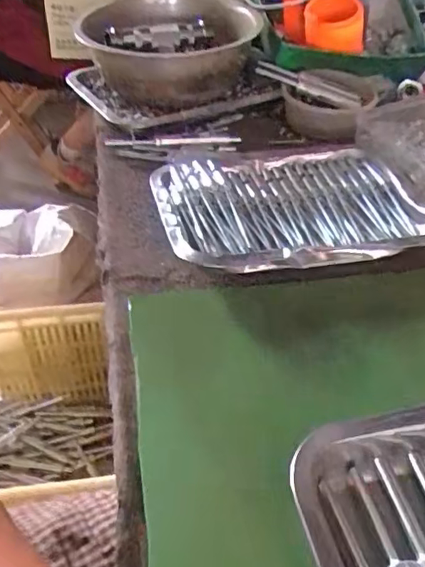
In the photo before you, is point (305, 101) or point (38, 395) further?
point (38, 395)

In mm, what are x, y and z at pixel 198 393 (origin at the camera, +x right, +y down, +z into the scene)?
(-10, 82, 412)

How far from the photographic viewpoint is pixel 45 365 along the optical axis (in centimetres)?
94.9

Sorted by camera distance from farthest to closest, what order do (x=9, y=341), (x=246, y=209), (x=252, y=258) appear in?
(x=9, y=341), (x=246, y=209), (x=252, y=258)

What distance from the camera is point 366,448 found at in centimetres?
34.3

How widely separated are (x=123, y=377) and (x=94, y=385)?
0.636 metres

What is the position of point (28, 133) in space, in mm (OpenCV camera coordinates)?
(-493, -402, 1468)

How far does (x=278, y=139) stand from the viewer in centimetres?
67.0

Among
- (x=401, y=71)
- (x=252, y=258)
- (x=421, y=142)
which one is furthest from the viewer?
(x=401, y=71)

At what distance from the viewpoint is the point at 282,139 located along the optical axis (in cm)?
66.8

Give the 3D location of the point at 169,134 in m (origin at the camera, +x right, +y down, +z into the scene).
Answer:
(-0.049, -0.170, 0.621)

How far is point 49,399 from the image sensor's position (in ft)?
3.232

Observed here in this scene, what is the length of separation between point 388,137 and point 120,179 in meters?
0.314

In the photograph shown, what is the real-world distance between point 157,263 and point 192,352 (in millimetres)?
98

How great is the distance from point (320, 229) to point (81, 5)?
453mm

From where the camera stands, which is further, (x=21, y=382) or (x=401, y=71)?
(x=21, y=382)

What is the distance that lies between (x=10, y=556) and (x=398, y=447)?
0.230 metres

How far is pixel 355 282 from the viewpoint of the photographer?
0.472m

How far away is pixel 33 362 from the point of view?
0.943 m

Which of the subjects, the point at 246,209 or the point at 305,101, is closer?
the point at 246,209

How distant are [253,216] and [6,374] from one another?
0.622 m

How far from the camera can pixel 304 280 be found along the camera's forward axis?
0.476 meters

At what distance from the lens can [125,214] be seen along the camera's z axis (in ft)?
1.762
